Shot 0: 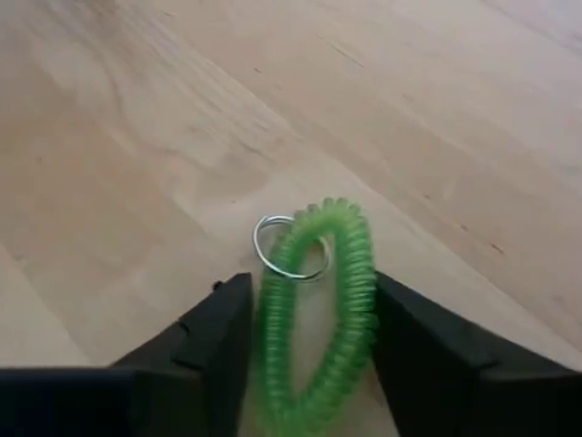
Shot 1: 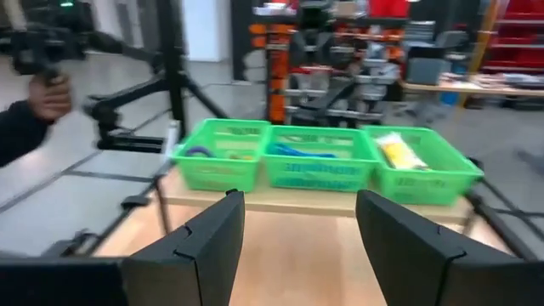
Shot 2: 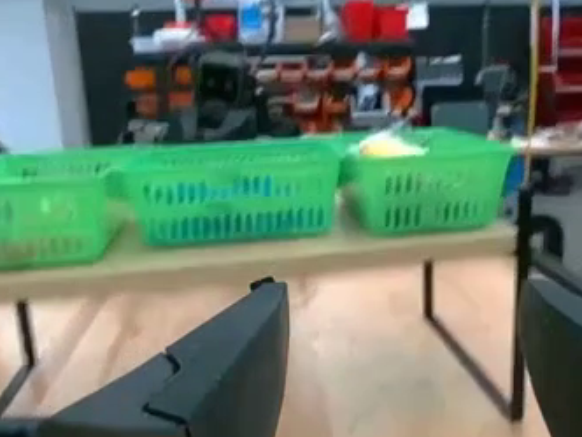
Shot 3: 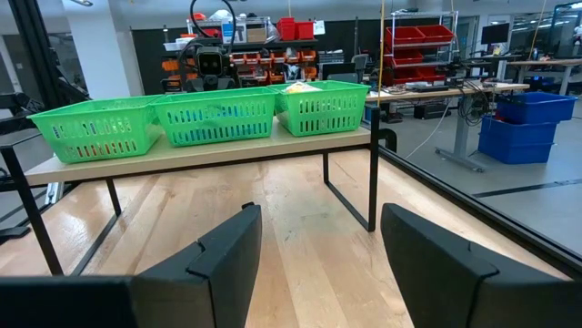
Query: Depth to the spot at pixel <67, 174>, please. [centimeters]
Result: 32.9
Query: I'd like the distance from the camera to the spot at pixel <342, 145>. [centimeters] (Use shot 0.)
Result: 11.7
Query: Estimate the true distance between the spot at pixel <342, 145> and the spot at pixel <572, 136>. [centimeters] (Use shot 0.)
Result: 6.9
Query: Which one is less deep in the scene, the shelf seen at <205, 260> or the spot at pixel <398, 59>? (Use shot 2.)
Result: shelf seen at <205, 260>
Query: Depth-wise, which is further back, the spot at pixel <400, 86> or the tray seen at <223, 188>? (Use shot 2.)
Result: spot at pixel <400, 86>
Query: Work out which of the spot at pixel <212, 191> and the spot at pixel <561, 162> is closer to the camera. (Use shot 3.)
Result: spot at pixel <212, 191>
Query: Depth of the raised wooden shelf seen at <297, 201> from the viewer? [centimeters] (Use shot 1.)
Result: 36.2
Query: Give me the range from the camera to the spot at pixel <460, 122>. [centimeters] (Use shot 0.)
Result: 12.1
